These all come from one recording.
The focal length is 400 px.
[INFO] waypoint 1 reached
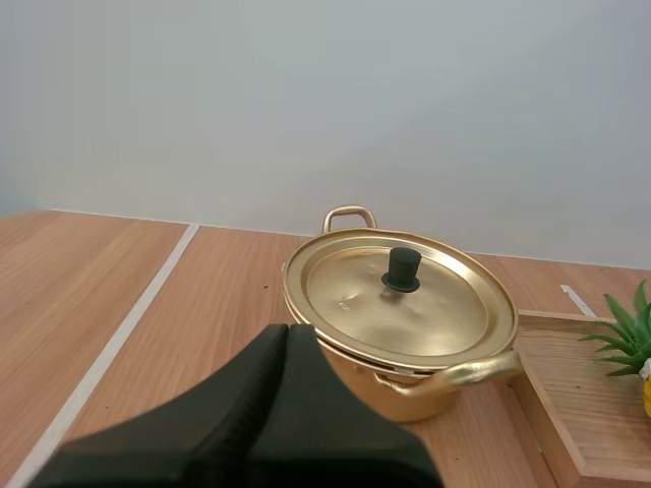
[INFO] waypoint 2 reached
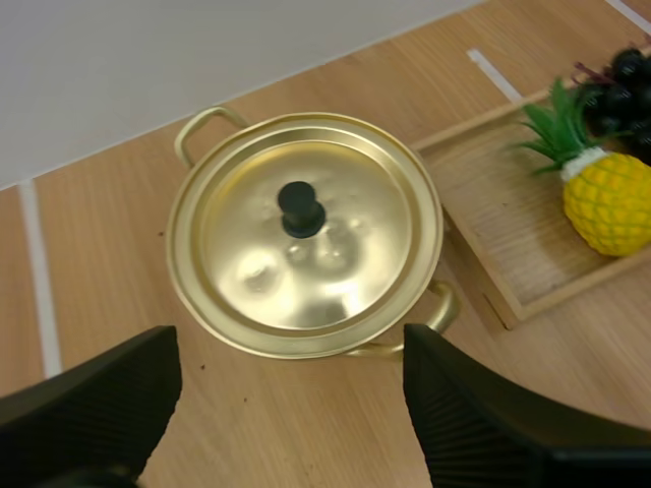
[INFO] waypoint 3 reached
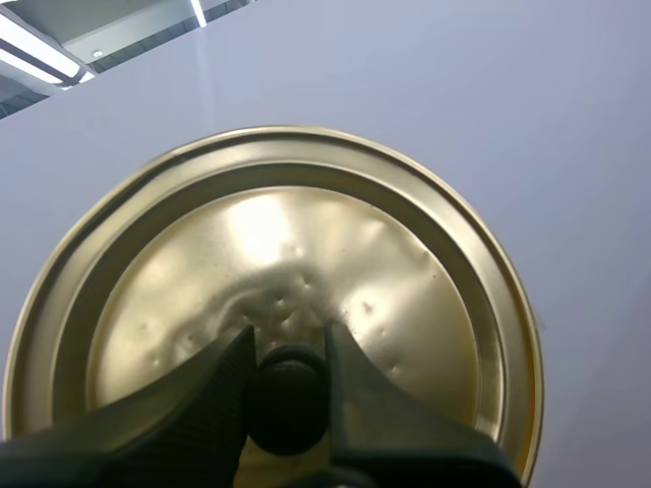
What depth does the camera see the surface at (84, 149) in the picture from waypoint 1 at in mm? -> The camera is 447mm from the surface at (84, 149) in the picture from waypoint 1.
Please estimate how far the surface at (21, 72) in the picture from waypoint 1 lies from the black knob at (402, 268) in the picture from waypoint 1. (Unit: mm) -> Straight line: 438mm.
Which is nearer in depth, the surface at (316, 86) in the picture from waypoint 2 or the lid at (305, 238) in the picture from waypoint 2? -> That's the lid at (305, 238) in the picture from waypoint 2.
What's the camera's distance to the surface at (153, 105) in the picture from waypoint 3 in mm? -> About 361mm.
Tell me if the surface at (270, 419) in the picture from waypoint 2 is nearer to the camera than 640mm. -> Yes
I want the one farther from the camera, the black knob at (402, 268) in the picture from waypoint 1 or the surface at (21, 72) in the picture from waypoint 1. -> The more distant is the surface at (21, 72) in the picture from waypoint 1.
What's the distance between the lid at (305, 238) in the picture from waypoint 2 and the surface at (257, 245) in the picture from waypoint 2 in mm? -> I'd say 30mm.
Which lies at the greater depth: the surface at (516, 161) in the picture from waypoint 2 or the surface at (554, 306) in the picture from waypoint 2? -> The surface at (516, 161) in the picture from waypoint 2.
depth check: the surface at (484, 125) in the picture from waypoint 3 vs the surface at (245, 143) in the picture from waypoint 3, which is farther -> the surface at (484, 125) in the picture from waypoint 3
